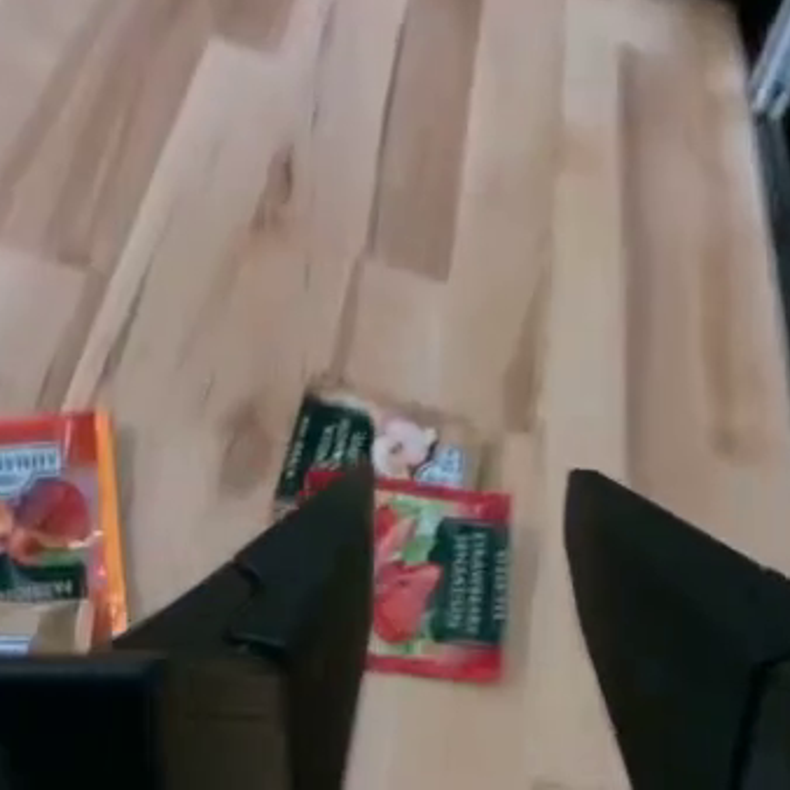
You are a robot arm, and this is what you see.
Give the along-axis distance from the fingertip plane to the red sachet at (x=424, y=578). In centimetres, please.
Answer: Roughly 12.7 cm.
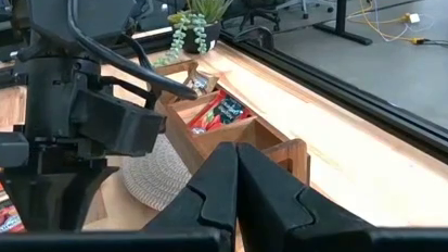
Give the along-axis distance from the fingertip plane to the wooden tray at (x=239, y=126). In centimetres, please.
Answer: Roughly 22.0 cm.
